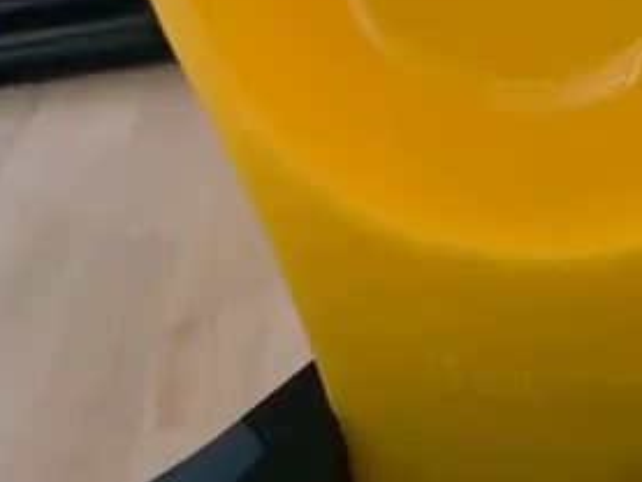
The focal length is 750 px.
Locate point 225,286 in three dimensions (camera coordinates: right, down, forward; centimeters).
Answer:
(-4.0, 2.0, 33.4)

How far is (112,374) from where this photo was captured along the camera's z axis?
0.322 metres

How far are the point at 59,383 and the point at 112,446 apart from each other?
0.043 metres

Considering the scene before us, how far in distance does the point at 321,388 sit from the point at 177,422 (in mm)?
230

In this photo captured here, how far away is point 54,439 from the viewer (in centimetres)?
31.1

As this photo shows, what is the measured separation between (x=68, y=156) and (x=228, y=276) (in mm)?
138

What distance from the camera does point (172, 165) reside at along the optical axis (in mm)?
393

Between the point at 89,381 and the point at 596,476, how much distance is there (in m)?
0.282

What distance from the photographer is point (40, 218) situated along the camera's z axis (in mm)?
394

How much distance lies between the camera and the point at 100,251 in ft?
1.210

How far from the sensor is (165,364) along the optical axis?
318mm

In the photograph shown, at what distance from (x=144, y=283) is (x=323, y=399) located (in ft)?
0.917

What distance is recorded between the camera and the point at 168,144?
405 millimetres

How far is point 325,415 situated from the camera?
7.7 centimetres

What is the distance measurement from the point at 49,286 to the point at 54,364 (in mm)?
45

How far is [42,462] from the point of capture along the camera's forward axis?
30.5cm

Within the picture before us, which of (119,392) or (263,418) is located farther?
(119,392)

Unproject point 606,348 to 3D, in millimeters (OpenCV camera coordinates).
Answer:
(24, 9, 61)

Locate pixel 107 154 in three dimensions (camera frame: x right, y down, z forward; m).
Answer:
(-0.110, -0.046, 0.412)

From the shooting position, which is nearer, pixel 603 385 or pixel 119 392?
pixel 603 385
